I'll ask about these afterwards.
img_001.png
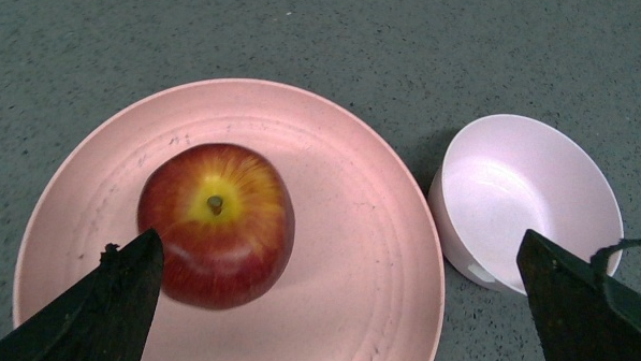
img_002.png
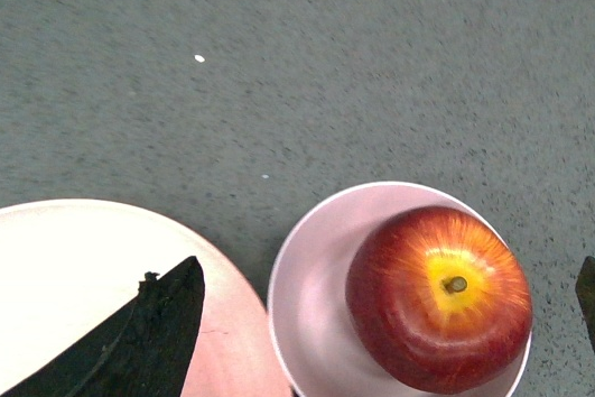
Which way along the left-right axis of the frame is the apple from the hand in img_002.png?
Right.

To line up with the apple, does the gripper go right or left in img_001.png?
Left.

